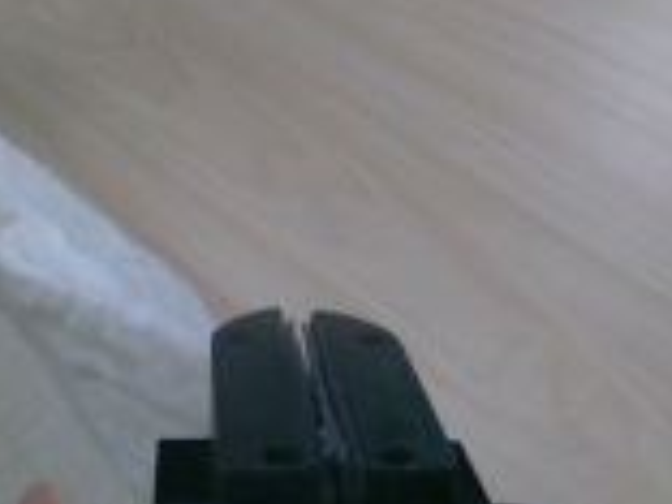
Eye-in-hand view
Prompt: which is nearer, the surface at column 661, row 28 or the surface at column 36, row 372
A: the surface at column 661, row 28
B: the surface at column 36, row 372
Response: B: the surface at column 36, row 372

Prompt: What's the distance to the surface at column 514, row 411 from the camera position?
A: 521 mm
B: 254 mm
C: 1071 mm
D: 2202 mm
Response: B: 254 mm

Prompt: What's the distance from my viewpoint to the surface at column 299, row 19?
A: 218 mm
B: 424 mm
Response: B: 424 mm

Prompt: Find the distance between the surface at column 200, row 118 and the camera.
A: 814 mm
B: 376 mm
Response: B: 376 mm

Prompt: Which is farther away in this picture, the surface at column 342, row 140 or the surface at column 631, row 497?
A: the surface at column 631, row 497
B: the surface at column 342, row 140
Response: B: the surface at column 342, row 140

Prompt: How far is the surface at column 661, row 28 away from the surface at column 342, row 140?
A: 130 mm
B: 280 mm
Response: A: 130 mm

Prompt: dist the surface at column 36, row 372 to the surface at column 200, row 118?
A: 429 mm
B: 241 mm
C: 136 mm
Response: C: 136 mm

